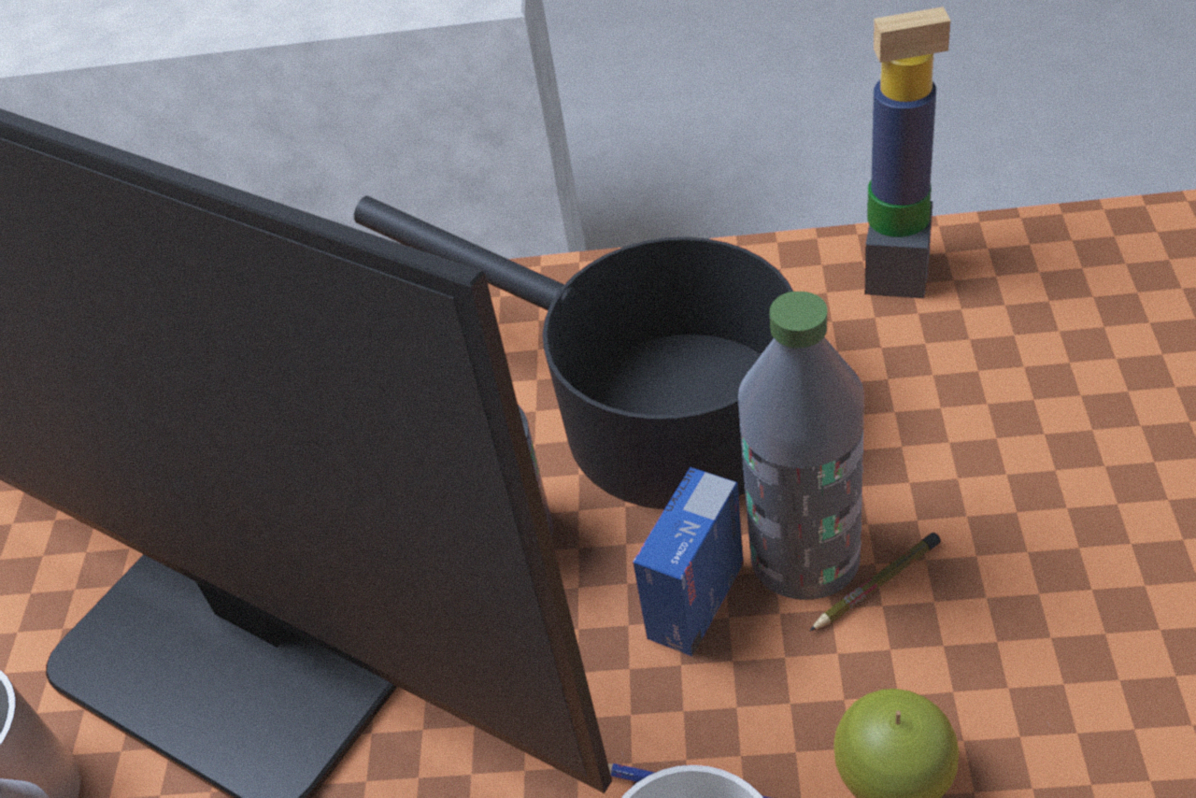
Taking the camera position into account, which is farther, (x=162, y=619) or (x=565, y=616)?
(x=162, y=619)

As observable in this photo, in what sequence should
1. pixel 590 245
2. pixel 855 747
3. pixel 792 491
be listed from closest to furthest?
1. pixel 855 747
2. pixel 792 491
3. pixel 590 245

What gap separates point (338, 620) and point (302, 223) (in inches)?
12.57

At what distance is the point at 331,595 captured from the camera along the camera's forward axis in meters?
0.716

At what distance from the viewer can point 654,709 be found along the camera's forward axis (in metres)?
0.815

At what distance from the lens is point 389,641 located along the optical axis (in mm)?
717

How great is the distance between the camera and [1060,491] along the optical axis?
88.5 cm

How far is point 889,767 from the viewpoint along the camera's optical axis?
713 mm

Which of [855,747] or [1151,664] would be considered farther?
[1151,664]

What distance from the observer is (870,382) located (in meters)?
0.969

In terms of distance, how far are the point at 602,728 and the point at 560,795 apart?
48 millimetres

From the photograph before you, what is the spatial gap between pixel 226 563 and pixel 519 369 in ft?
1.027

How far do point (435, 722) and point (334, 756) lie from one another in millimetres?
62

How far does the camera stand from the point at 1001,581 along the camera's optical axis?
0.844 m

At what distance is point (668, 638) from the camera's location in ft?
2.733

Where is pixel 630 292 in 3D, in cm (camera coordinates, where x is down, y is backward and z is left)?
(-7.7, -98.2, -2.3)

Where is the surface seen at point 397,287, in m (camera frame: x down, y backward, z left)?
(-0.038, -0.468, 0.069)
